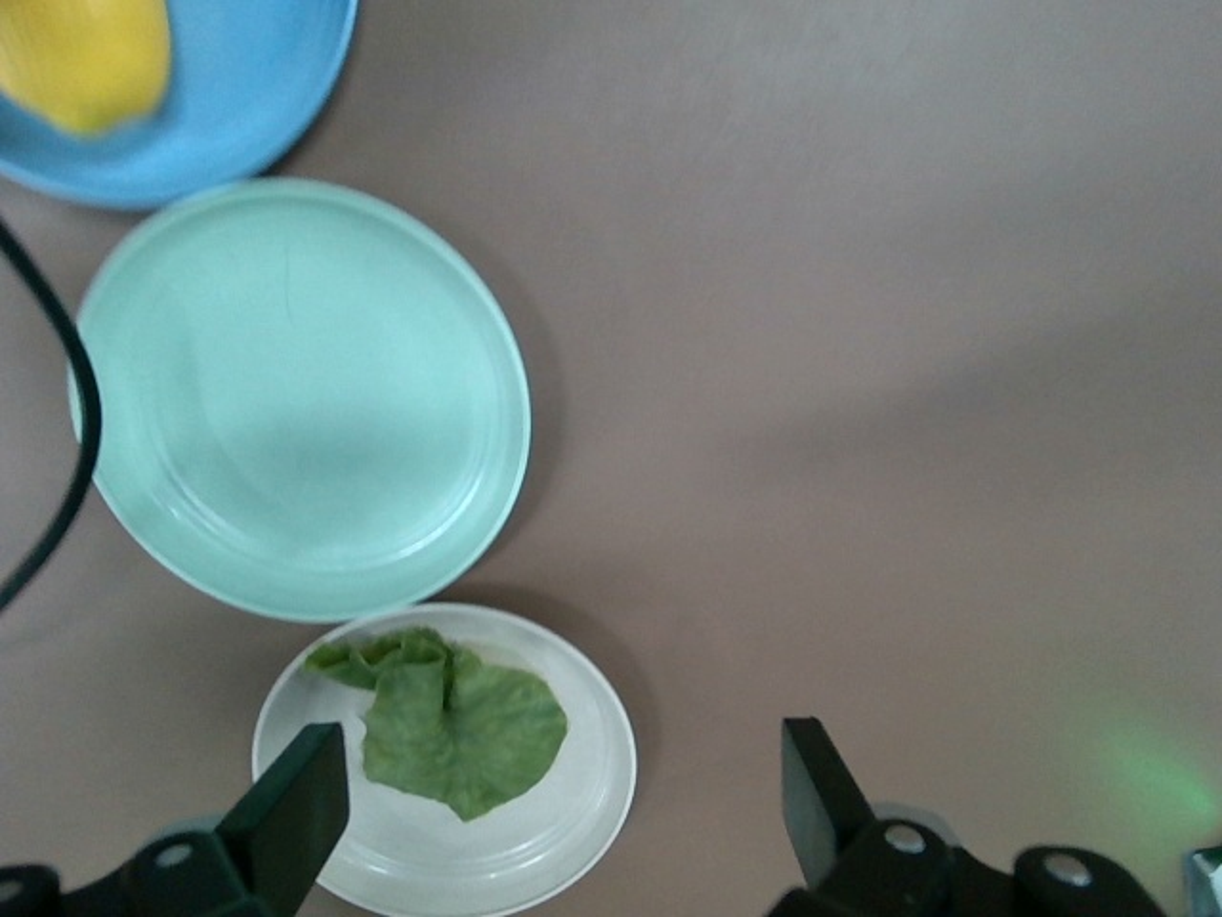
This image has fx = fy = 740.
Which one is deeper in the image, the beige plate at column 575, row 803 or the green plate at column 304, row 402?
The beige plate is farther.
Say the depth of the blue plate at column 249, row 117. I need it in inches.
About 12 in from the camera.
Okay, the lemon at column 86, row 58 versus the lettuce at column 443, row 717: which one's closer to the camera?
Closer: the lemon
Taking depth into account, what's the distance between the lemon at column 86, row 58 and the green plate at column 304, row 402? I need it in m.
Roughly 0.15 m in a straight line.
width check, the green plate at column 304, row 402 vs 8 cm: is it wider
Yep
